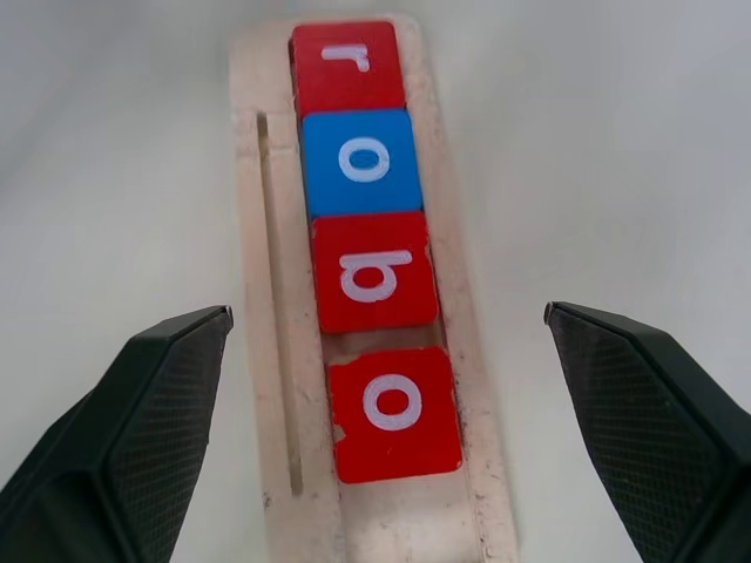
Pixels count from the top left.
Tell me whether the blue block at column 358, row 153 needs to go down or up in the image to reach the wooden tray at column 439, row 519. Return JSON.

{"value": "down"}

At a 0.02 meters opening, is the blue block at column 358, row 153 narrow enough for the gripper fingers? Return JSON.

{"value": false}

